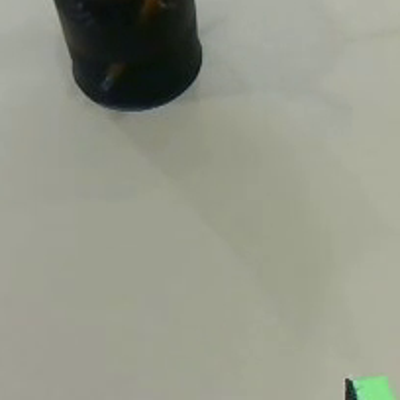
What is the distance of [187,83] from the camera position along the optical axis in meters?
0.427

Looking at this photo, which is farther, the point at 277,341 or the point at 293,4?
the point at 293,4

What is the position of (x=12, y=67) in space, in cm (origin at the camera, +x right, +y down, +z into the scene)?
(-12.0, -8.6, 44.4)

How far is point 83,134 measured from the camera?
1.369 ft

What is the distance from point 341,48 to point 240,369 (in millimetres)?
213

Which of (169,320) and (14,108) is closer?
(169,320)

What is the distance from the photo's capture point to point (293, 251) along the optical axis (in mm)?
376

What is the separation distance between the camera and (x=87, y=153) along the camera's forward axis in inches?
16.18

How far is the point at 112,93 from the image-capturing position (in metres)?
0.410

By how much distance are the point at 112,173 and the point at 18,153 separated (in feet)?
0.197

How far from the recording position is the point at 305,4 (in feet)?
1.498

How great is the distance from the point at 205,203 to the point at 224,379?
99mm

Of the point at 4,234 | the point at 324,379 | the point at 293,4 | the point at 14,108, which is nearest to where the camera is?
the point at 324,379

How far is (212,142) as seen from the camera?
1.348ft

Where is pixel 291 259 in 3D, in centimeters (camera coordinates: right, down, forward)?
(4.8, 3.1, 37.4)

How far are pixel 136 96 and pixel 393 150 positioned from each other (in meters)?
0.152

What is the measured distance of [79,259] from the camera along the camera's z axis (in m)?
0.380

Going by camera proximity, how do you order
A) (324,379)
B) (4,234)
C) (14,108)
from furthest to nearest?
(14,108)
(4,234)
(324,379)

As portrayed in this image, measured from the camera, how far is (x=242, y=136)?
0.412 metres

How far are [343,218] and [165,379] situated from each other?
0.424 ft

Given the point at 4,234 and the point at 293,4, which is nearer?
the point at 4,234

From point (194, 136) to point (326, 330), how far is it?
136mm

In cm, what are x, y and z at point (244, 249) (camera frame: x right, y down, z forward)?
(2.4, 2.7, 37.8)
